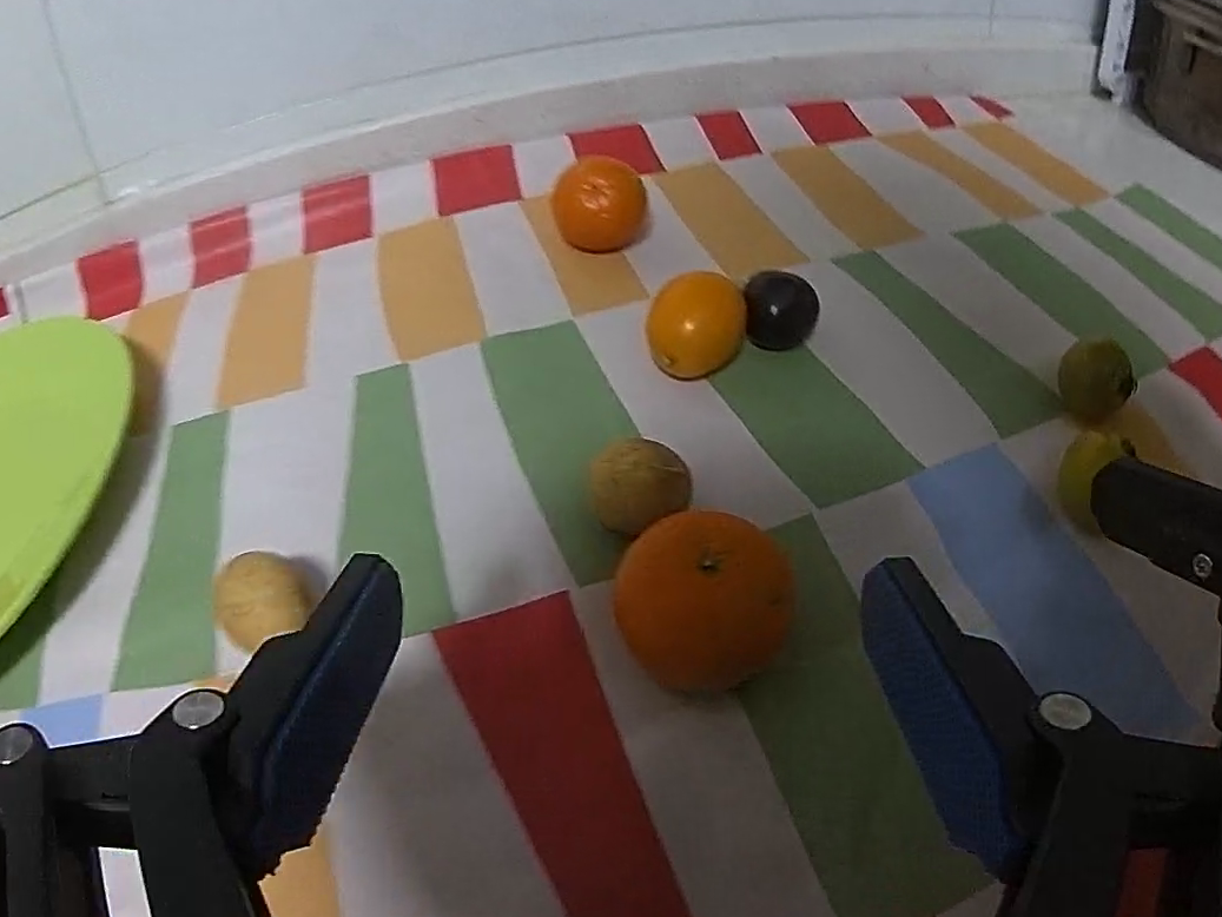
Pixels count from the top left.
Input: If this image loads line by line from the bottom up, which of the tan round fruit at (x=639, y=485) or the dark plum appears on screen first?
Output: The tan round fruit.
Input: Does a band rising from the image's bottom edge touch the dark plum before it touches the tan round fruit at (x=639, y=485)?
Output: No.
